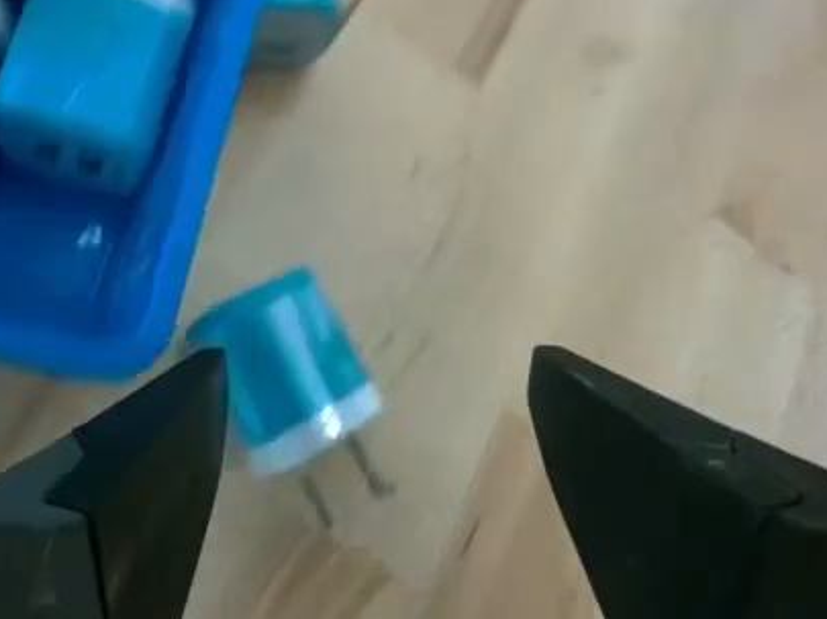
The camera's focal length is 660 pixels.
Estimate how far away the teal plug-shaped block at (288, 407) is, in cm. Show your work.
Actual size ≈ 2.9 cm
Edges: (239, 433), (365, 369)
Size in the image = √((365 - 239)² + (433 - 369)²) = 141 px
Distance = focal length × actual size / size in the image = 660 × 2.9 / 141 = 13.6 cm
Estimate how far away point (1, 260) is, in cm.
14.6
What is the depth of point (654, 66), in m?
0.223
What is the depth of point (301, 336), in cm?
13.5
